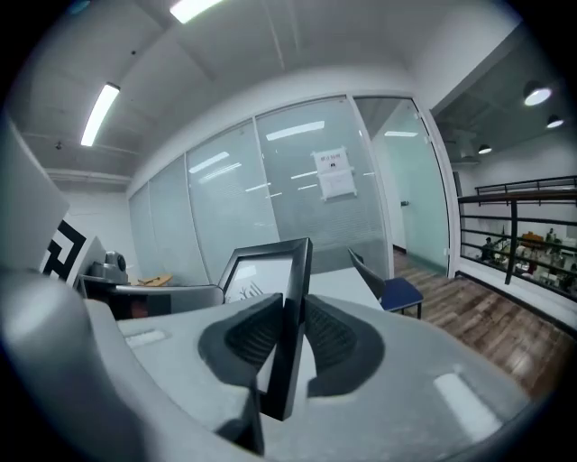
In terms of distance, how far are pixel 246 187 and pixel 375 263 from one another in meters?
1.632

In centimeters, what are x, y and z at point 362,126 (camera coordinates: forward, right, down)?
(116.6, 78.5, -107.2)

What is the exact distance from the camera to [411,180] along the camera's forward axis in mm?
1632

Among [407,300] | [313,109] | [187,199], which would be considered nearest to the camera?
[407,300]

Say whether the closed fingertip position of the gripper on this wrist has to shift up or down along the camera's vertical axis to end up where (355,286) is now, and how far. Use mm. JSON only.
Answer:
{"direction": "down", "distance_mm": 234}

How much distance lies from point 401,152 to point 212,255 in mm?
3173

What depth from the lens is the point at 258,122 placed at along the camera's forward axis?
4.436ft

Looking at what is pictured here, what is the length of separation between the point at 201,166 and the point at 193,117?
3.066ft

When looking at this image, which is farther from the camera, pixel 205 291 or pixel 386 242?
pixel 386 242

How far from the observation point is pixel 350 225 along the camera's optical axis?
130.6 centimetres

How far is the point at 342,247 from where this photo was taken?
1.340m

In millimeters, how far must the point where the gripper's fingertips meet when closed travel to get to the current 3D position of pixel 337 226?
1318

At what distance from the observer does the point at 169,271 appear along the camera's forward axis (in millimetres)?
1883

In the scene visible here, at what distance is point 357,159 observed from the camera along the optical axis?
1224mm

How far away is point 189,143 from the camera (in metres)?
1.562

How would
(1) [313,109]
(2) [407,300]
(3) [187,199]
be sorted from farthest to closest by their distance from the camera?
(3) [187,199]
(1) [313,109]
(2) [407,300]

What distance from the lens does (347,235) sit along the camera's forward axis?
4.330ft

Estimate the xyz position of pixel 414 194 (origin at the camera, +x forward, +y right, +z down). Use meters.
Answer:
(1.660, 1.939, -0.507)

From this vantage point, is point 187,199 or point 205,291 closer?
point 205,291

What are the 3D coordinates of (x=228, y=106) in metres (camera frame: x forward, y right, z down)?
(1.396, -0.820, -1.633)

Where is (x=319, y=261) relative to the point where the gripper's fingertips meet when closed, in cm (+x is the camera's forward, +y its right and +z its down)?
(128.5, 32.4, 30.4)

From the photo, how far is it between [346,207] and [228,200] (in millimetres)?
1305

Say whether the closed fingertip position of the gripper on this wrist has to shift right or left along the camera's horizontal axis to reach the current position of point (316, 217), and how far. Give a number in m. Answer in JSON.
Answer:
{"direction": "right", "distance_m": 0.284}

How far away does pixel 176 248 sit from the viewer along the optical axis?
1780 millimetres

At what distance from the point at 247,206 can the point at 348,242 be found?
3.752 ft

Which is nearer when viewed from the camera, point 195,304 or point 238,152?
point 195,304

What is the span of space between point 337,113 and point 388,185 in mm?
1865
